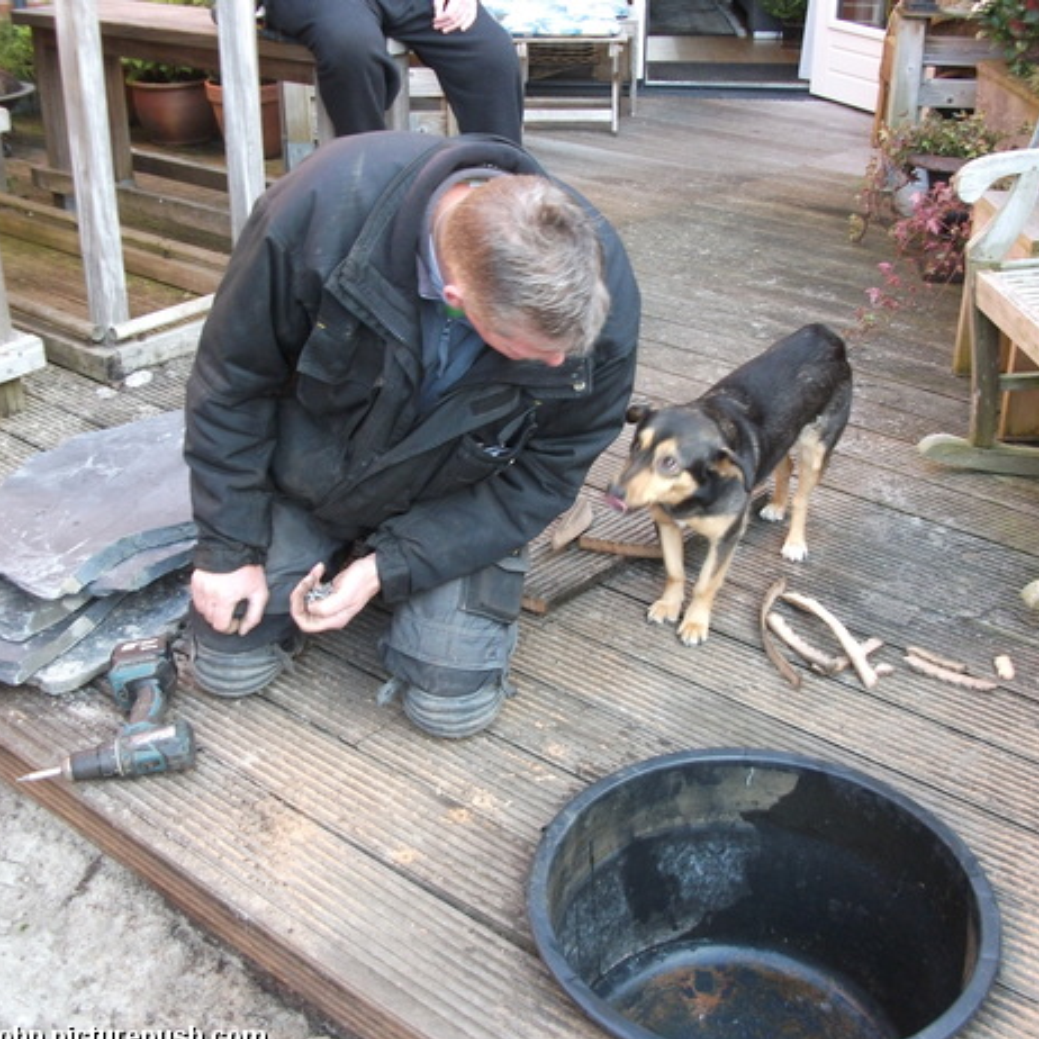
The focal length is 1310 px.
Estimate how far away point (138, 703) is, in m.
2.54
